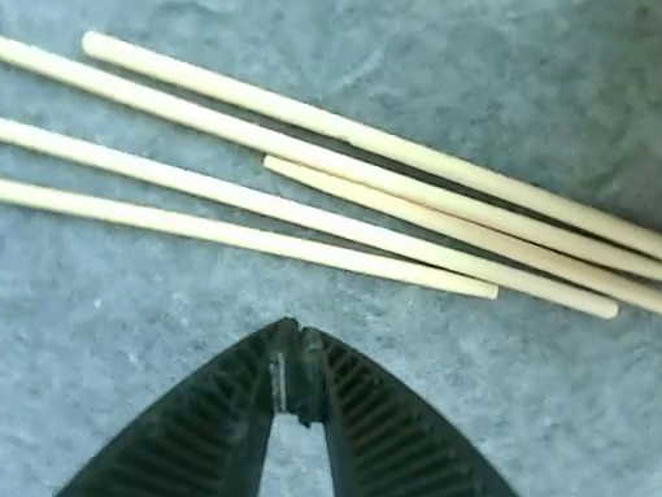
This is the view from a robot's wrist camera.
Taking the point at <439, 472> as the reference, how far behind it is the point at <383, 290> in depth? [centimetres] Just the number. 8.2
Depth of the point at <107, 327> from the viewer? [centimetres] Just the number. 17.4
I'd like the distance from the camera to the point at <515, 313>. [centimetres] Just the number. 17.1
From the camera, how far is the point at <135, 60>? [centimetres] Just the number. 14.5
How much is the distance from the point at <383, 290> to the point at <107, 327>? [centimetres] Just the number. 8.2
Could you estimate how far the point at <64, 471> is from the camera? [centimetres] Just the number. 19.5
